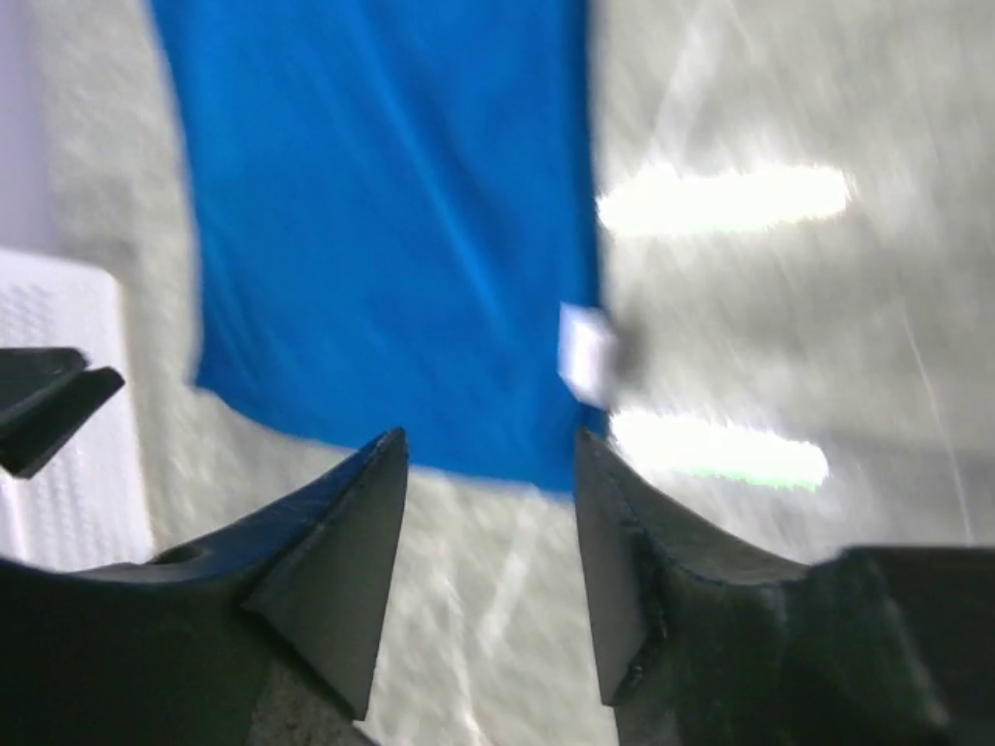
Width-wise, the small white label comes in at 2.1 centimetres.
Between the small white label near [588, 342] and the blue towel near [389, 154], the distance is 13.0 centimetres.
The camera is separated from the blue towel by 26.9 centimetres.
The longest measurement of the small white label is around 3.4 centimetres.
